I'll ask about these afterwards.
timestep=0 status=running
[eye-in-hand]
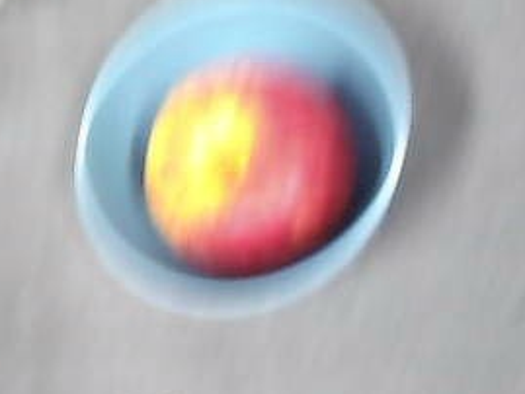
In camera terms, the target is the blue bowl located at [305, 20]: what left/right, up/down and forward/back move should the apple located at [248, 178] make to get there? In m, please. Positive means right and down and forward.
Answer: (0.024, -0.061, 0.030)
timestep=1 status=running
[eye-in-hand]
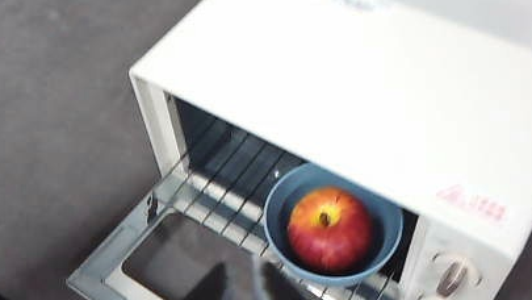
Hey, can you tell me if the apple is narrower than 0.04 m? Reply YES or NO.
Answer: NO.
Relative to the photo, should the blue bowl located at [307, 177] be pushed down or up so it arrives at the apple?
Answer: down
